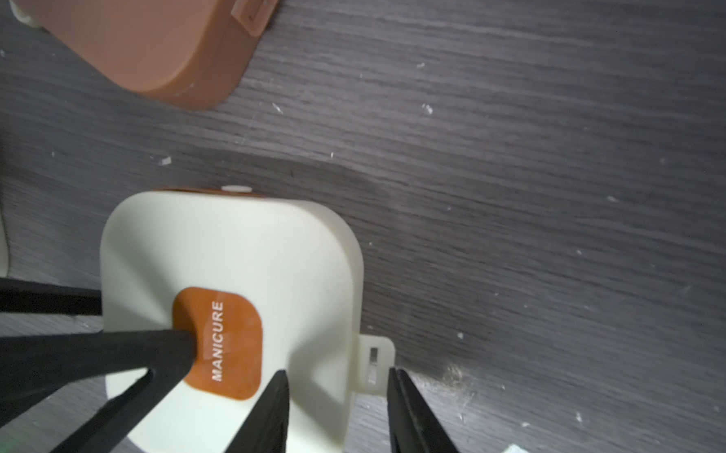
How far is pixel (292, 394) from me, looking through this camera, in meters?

0.094 m

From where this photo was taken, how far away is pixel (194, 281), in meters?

0.096 m

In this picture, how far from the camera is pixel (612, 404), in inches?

4.1 in

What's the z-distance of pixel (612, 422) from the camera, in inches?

4.1 in

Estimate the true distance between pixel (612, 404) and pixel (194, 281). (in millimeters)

157 mm

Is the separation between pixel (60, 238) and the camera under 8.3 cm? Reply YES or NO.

NO

